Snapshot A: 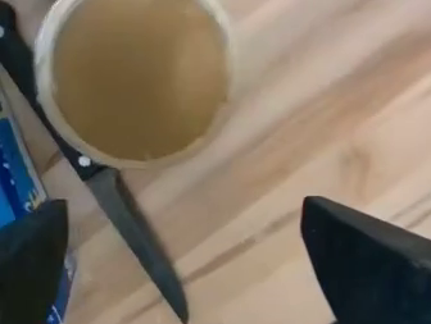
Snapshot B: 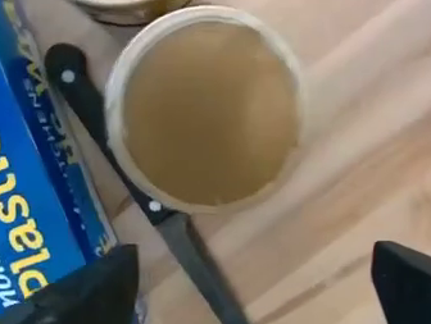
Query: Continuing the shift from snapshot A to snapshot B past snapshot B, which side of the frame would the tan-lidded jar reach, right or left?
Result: right
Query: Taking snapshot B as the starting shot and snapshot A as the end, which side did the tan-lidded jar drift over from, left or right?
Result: right
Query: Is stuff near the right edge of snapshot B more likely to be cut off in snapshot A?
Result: no
